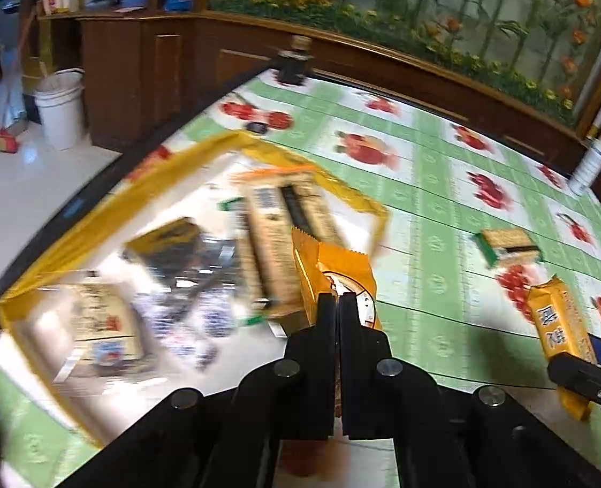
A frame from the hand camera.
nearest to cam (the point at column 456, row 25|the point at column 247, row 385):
the point at column 247, row 385
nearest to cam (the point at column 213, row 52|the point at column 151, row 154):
the point at column 151, row 154
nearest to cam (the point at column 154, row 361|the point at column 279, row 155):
the point at column 154, row 361
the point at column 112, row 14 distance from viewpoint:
99.7 cm
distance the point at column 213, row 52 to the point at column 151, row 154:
115.9 cm
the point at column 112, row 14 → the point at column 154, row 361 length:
151.3 cm
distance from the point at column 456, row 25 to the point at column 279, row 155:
119.0 cm
